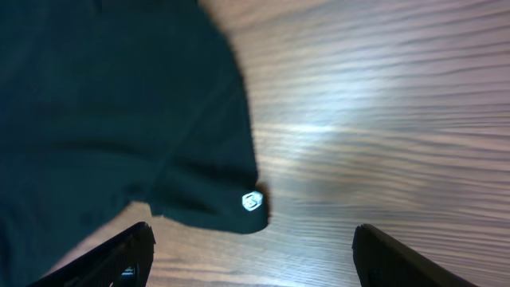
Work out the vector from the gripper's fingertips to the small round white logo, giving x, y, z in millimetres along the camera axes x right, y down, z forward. (0, 22, 164)
